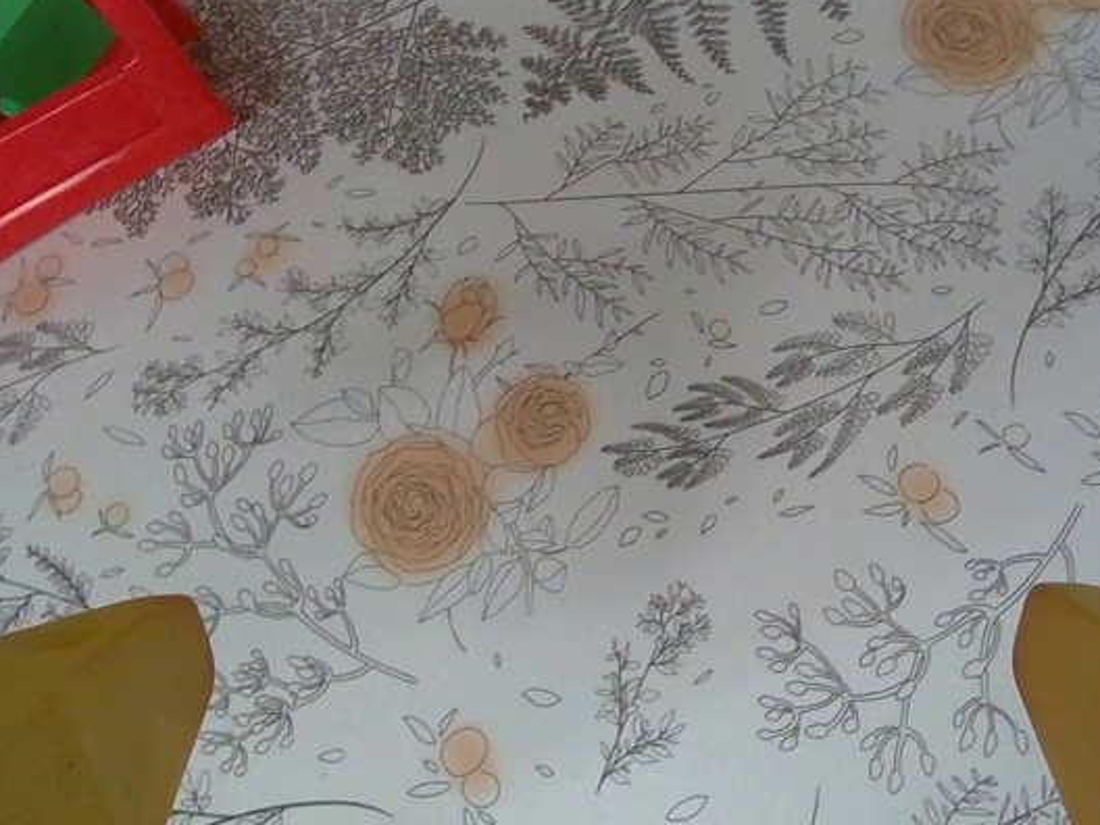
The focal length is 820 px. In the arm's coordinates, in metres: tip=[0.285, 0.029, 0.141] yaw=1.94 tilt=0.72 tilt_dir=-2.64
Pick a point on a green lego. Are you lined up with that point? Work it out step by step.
Green lego: pixel (17, 34)
Going straight down, the gripper lands at: (664, 589)
Offset right in the image ≈ -0.185 m
Offset up in the image ≈ 0.159 m
Image right, in the arm's axes = (cos(yaw), sin(yaw)) = (cos(1.94), sin(1.94)) = (-0.361, 0.933)
Image up, in the arm's axes = (-sin(yaw), cos(yaw)) = (-0.933, -0.361)
Move = offset right * image right + offset up * image up = -0.185 * (-0.361, 0.933) + 0.159 * (-0.933, -0.361) = (-0.082, -0.230) m
New position = tip + move = (0.285, 0.029) + (-0.082, -0.230) = (0.203, -0.201) m
Distance to move = sqrt((-0.082)^2 + (-0.230)^2) = 0.244 m
Lined up (within 0.02 m)? 0.244 >= 0.02, so no
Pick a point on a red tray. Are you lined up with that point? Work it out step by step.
Red tray: pixel (30, 173)
Going straight down, the gripper lands at: (664, 589)
Offset right in the image ≈ -0.168 m
Offset up in the image ≈ 0.111 m
Image right, in the arm's axes = (cos(yaw), sin(yaw)) = (cos(1.94), sin(1.94)) = (-0.361, 0.933)
Image up, in the arm's axes = (-sin(yaw), cos(yaw)) = (-0.933, -0.361)
Move = offset right * image right + offset up * image up = -0.168 * (-0.361, 0.933) + 0.111 * (-0.933, -0.361) = (-0.043, -0.197) m
New position = tip + move = (0.285, 0.029) + (-0.043, -0.197) = (0.242, -0.168) m
Distance to move = sqrt((-0.043)^2 + (-0.197)^2) = 0.202 m
Lined up (within 0.02 m)? 0.202 >= 0.02, so no
